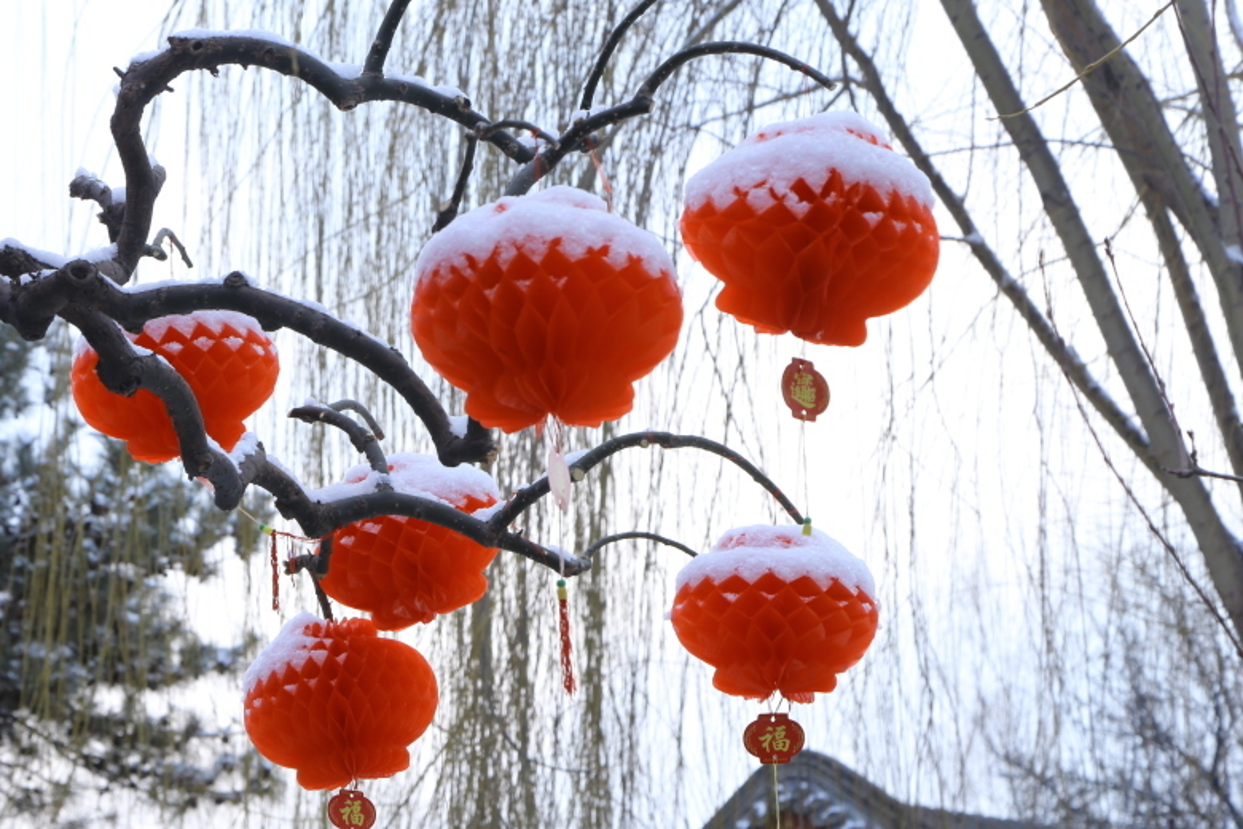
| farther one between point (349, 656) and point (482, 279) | point (349, 656) |
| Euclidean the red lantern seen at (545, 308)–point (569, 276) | 0.04m |
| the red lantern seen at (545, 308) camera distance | 1.90m |
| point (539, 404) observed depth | 1.94m |
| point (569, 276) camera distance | 1.90m |
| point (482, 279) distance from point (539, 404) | 0.13m |
